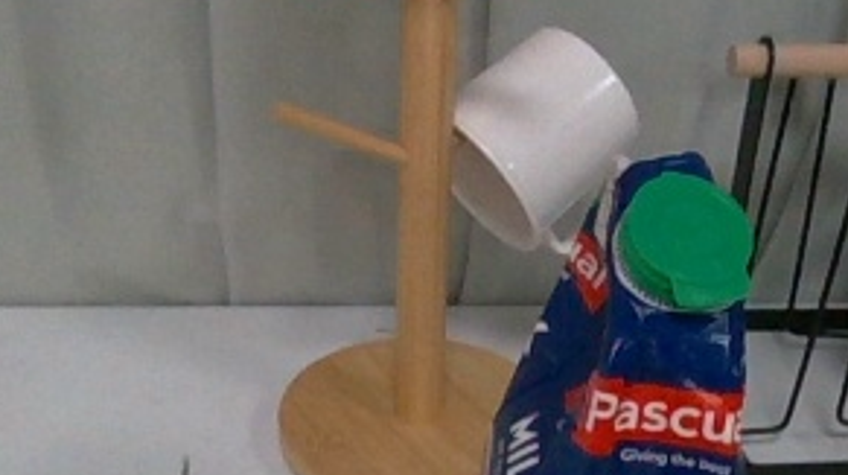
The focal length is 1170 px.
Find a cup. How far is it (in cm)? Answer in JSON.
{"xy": [546, 126], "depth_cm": 45.9}
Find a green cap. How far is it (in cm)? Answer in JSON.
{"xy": [686, 243], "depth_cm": 26.2}
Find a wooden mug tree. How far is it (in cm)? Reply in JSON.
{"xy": [383, 421], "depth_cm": 52.4}
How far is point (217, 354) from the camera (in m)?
0.59
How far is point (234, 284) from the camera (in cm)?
61.8
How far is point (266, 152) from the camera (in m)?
0.56
